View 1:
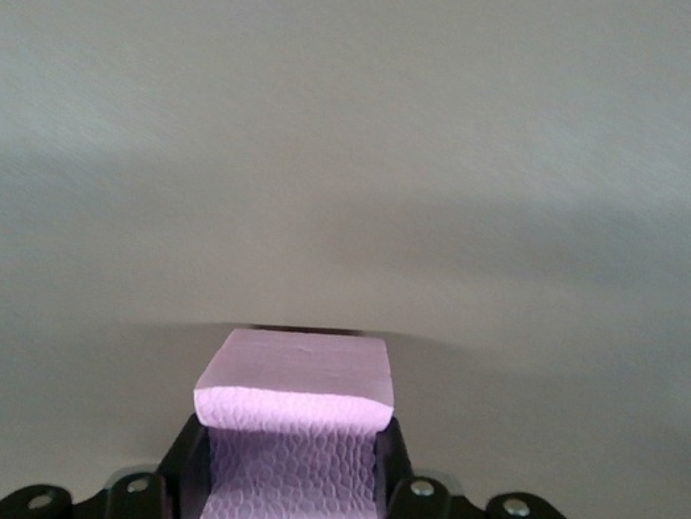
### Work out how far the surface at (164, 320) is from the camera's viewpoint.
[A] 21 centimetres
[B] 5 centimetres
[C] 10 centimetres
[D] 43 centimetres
A

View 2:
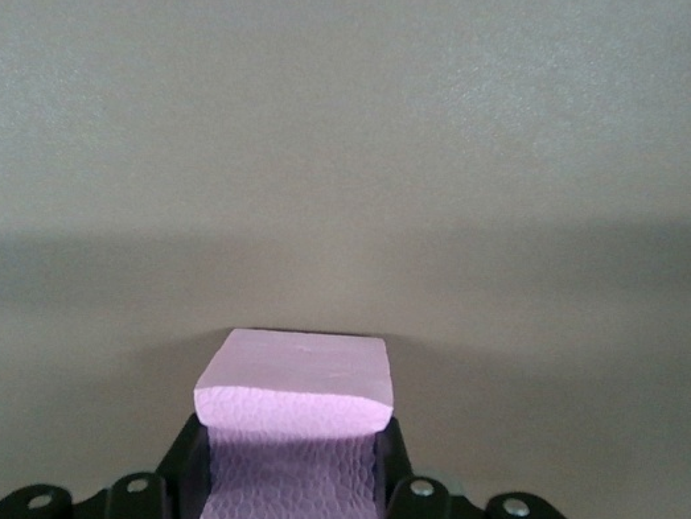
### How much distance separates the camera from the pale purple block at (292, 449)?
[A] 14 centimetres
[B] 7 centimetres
A

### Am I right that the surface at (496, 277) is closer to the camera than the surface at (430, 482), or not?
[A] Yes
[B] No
B

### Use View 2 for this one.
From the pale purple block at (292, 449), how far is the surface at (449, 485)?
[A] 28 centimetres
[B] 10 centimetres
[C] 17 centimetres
B

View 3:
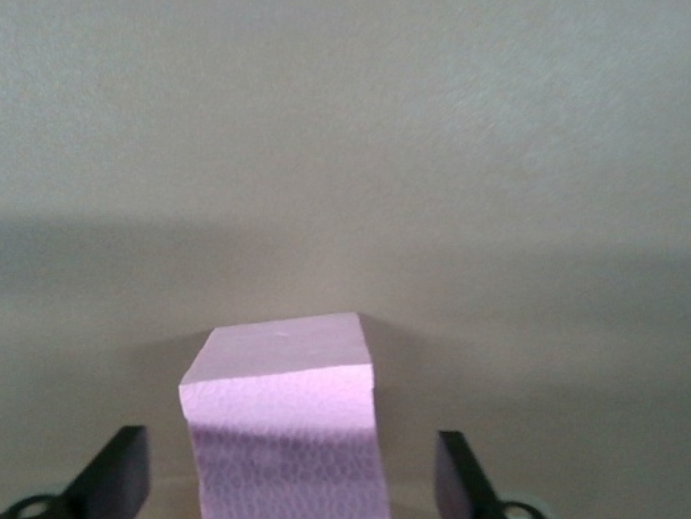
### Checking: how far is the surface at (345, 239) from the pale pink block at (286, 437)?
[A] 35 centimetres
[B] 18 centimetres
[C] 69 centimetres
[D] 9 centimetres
D

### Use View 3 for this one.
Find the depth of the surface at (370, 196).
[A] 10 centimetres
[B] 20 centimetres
B

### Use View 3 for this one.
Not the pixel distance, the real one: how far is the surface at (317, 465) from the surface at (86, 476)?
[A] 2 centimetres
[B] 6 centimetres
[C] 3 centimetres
B

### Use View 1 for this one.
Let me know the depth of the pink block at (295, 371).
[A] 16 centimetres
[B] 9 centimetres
A

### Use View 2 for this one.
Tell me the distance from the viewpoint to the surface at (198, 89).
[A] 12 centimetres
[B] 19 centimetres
B

